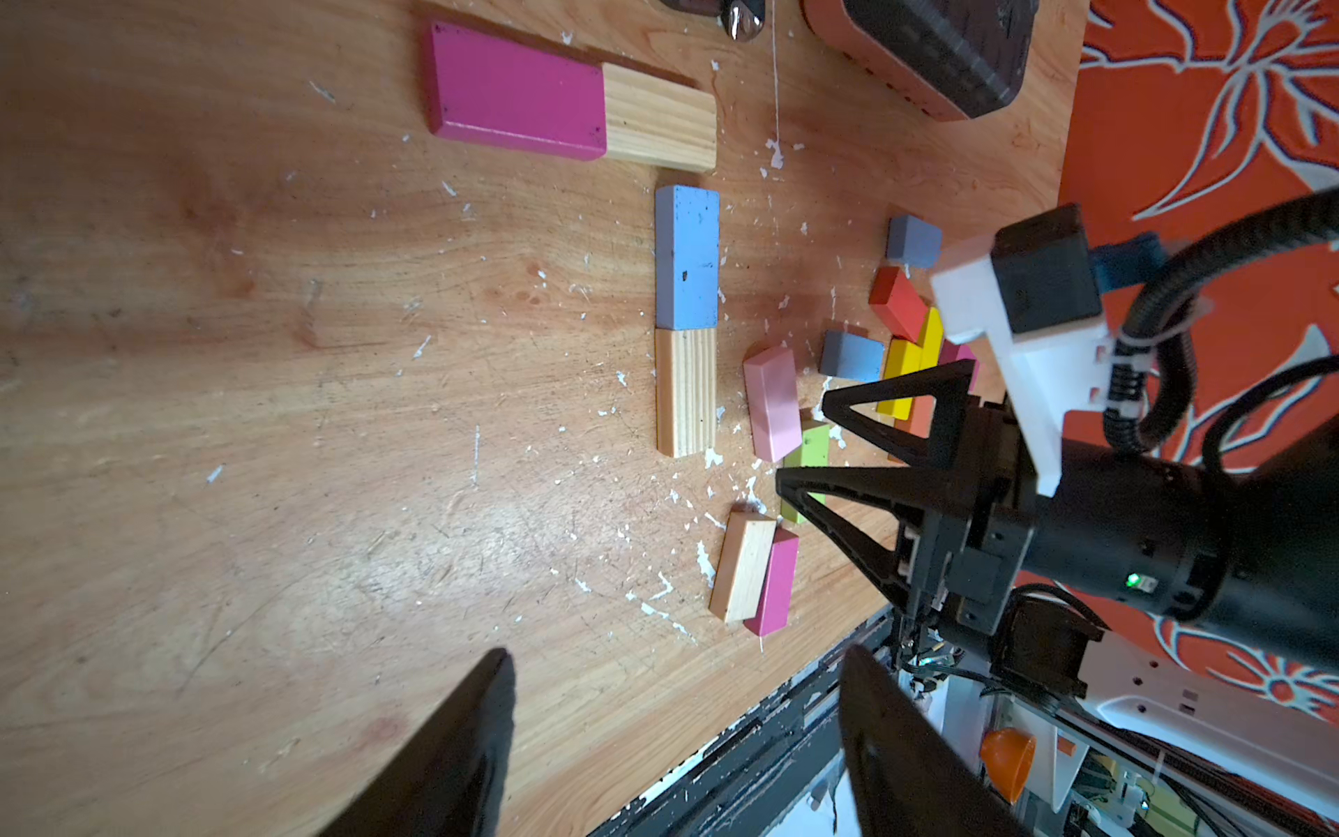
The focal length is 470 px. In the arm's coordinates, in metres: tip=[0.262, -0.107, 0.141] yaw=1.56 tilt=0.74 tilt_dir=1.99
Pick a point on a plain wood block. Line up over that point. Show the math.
Plain wood block: pixel (685, 350)
Going straight down, the gripper lands at: (482, 496)
Error right in the image ≈ 0.094 m
Error up in the image ≈ 0.050 m
Image right, in the arm's axes = (cos(yaw), sin(yaw)) = (cos(1.56), sin(1.56)) = (0.011, 1.000)
Image up, in the arm's axes = (-sin(yaw), cos(yaw)) = (-1.000, 0.011)
Move = error right × image right + error up × image up = 0.094 × (0.011, 1.000) + 0.050 × (-1.000, 0.011) = (-0.049, 0.095) m
Target = tip + move = (0.262, -0.107) + (-0.049, 0.095) = (0.213, -0.012) m
Distance to move = √((-0.049)² + 0.095²) = 0.107 m
Already lined up (within 0.02 m)? 0.107 ≥ 0.02, so no
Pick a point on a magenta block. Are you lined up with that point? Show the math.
Magenta block: pixel (509, 97)
Going straight down, the gripper lands at: (482, 496)
Error right in the image ≈ 0.014 m
Error up in the image ≈ 0.134 m
Image right, in the arm's axes = (cos(yaw), sin(yaw)) = (cos(1.56), sin(1.56)) = (0.011, 1.000)
Image up, in the arm's axes = (-sin(yaw), cos(yaw)) = (-1.000, 0.011)
Move = error right × image right + error up × image up = 0.014 × (0.011, 1.000) + 0.134 × (-1.000, 0.011) = (-0.134, 0.015) m
Target = tip + move = (0.262, -0.107) + (-0.134, 0.015) = (0.128, -0.092) m
Distance to move = √((-0.134)² + 0.015²) = 0.135 m
Lined up (within 0.02 m)? 0.135 ≥ 0.02, so no
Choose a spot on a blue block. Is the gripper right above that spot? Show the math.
Blue block: pixel (685, 207)
Going straight down, the gripper lands at: (482, 496)
Error right in the image ≈ 0.092 m
Error up in the image ≈ 0.111 m
Image right, in the arm's axes = (cos(yaw), sin(yaw)) = (cos(1.56), sin(1.56)) = (0.011, 1.000)
Image up, in the arm's axes = (-sin(yaw), cos(yaw)) = (-1.000, 0.011)
Move = error right × image right + error up × image up = 0.092 × (0.011, 1.000) + 0.111 × (-1.000, 0.011) = (-0.110, 0.093) m
Target = tip + move = (0.262, -0.107) + (-0.110, 0.093) = (0.152, -0.014) m
Distance to move = √((-0.110)² + 0.093²) = 0.144 m
Lined up (within 0.02 m)? 0.144 ≥ 0.02, so no
